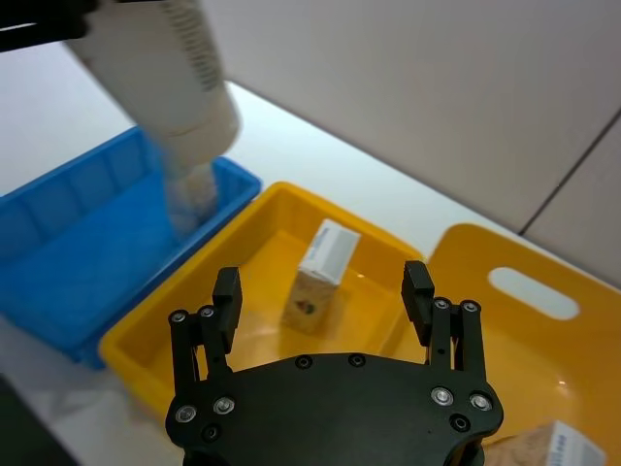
depth of the spot at <240, 155> - 21.4 in
depth of the spot at <454, 270> - 15.2 in
depth of the spot at <259, 320> - 14.9 in
depth of the spot at <16, 263> - 15.2 in
depth of the spot at <191, 403> - 4.3 in
depth of the spot at <21, 248> - 15.1 in
